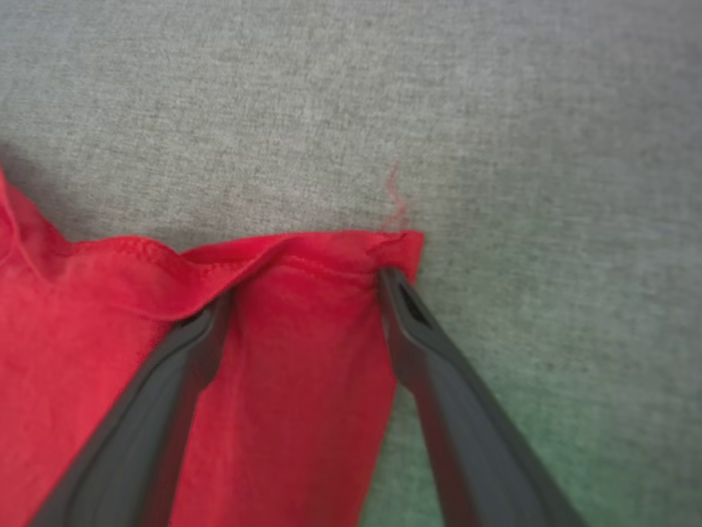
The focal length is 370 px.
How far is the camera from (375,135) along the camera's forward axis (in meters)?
0.105

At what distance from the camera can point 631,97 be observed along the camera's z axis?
10.7cm

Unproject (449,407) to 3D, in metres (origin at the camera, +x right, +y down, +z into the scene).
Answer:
(0.018, 0.026, 0.069)

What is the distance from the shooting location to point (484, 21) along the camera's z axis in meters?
0.113

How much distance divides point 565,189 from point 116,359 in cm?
12.9

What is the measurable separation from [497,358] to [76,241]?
4.82 inches

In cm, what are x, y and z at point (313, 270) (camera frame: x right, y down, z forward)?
(-1.0, 0.2, 9.7)

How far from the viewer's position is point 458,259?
0.099 m

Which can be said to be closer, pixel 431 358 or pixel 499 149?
pixel 431 358

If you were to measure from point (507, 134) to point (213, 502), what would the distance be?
123 millimetres

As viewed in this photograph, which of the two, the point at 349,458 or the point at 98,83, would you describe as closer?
the point at 349,458

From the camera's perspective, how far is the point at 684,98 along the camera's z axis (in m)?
0.107

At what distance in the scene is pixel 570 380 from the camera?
3.71 inches

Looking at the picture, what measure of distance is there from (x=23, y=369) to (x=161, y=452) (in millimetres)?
71

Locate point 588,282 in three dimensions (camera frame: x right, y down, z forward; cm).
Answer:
(5.9, 0.5, 9.8)

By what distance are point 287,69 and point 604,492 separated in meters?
0.140

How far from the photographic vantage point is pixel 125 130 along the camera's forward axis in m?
0.107

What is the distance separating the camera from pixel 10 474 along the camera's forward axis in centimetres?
8.6

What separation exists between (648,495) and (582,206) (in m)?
0.070

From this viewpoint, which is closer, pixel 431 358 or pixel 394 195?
pixel 431 358

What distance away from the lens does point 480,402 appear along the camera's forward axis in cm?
6.9
